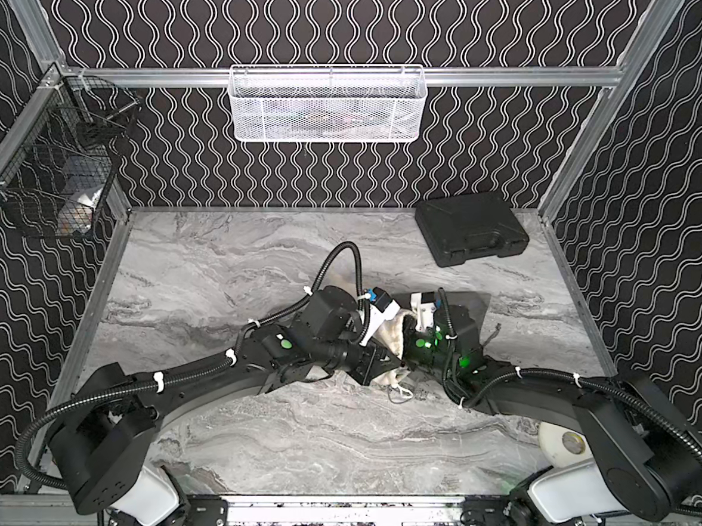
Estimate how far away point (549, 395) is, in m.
0.549
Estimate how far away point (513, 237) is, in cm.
109.9
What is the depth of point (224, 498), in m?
0.791
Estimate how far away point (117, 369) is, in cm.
47.0
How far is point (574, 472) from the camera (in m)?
0.574
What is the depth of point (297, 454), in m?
0.835
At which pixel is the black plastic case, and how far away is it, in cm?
(455, 229), 110.7 cm
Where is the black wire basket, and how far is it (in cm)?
(76, 120), 97.9 cm
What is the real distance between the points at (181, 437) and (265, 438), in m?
0.160
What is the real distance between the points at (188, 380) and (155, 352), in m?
0.512
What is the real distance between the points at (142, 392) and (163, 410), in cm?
2.8
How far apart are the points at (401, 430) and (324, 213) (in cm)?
60.1
